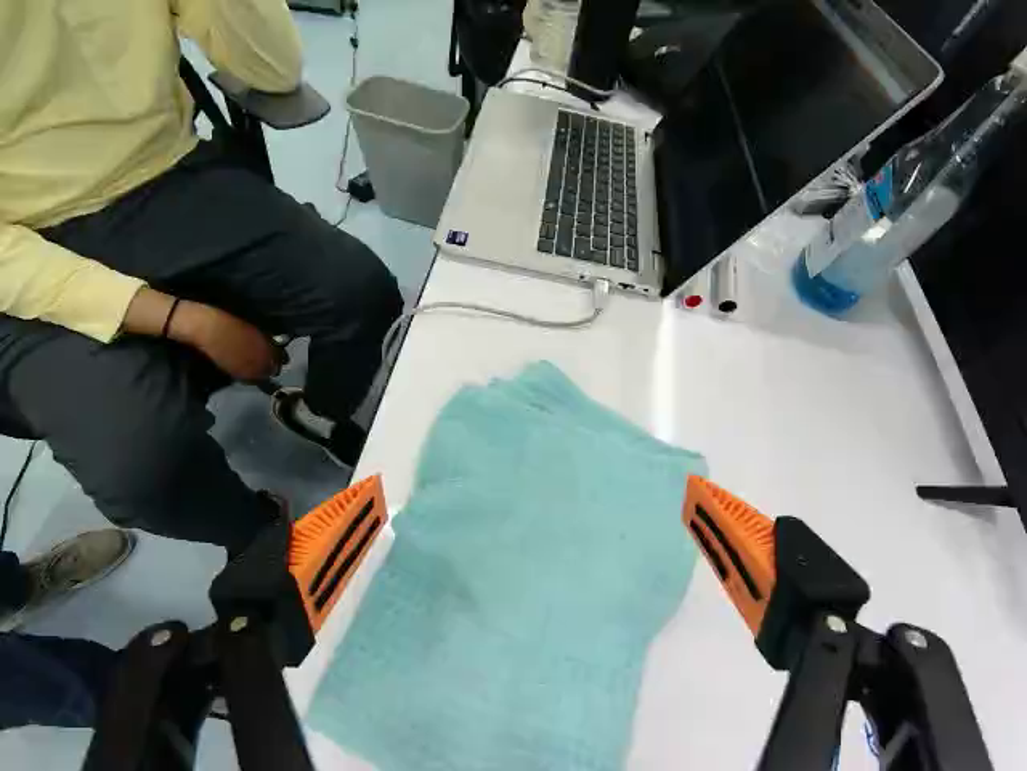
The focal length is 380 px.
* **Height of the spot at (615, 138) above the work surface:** 16 millimeters
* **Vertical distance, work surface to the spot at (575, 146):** 15 millimeters
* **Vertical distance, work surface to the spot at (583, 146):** 15 millimeters
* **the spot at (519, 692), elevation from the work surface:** 23 millimeters
